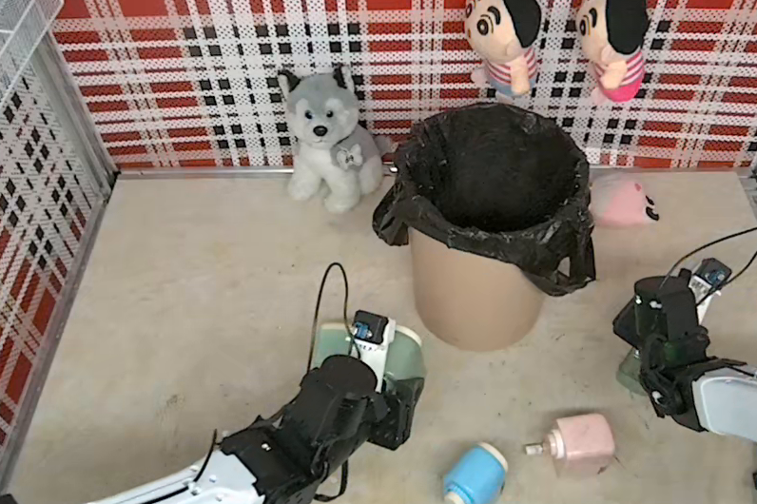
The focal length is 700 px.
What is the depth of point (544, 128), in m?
0.91
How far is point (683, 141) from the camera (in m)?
1.24
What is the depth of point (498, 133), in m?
0.94
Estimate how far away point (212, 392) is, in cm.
96.0
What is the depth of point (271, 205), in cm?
120.1
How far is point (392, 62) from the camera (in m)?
1.12
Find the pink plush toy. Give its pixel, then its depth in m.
(626, 204), 1.096 m
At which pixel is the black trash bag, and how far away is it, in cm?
(495, 177), 98.8 cm
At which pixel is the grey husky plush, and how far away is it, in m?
(338, 160), 1.110 m
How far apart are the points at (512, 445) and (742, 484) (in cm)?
29.2
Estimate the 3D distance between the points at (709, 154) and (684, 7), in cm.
32.2
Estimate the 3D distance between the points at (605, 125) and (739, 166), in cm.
26.7
